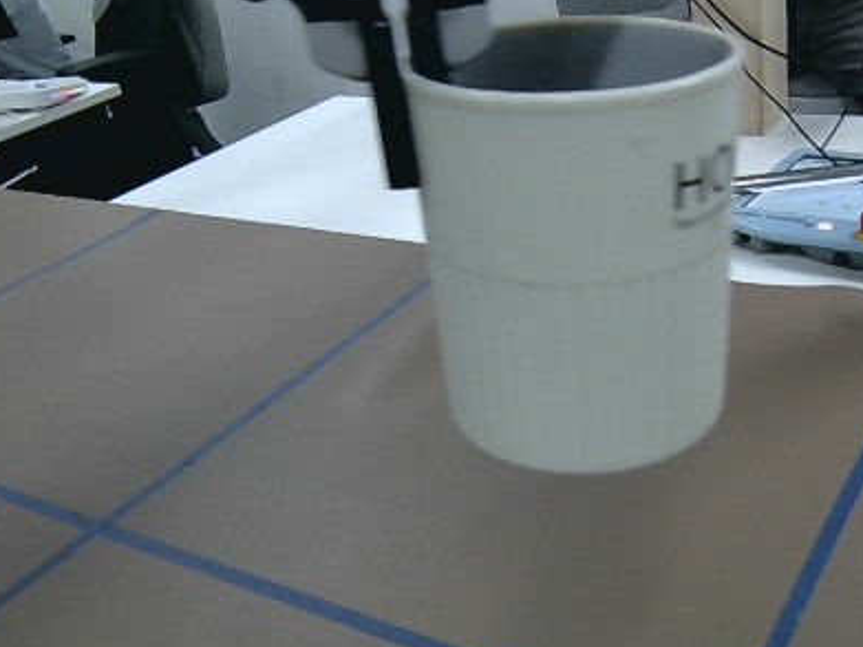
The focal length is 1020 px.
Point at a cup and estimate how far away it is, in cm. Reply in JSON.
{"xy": [574, 146], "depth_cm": 24.1}
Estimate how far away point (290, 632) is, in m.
0.510
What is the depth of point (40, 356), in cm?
81.3
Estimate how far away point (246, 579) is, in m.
0.550
